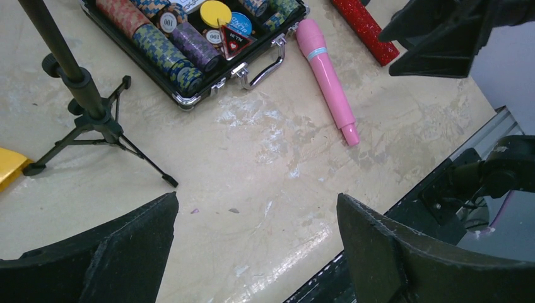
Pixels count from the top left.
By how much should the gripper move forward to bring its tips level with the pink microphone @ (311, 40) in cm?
37.4
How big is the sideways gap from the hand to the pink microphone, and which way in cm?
7.7 right
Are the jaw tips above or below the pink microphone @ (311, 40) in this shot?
below
